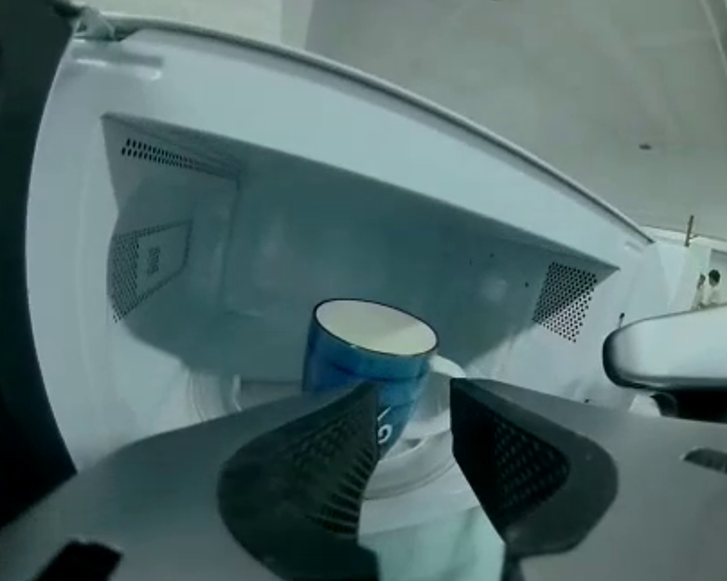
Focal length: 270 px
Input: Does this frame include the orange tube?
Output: no
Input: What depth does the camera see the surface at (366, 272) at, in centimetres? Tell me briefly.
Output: 37.1 centimetres.
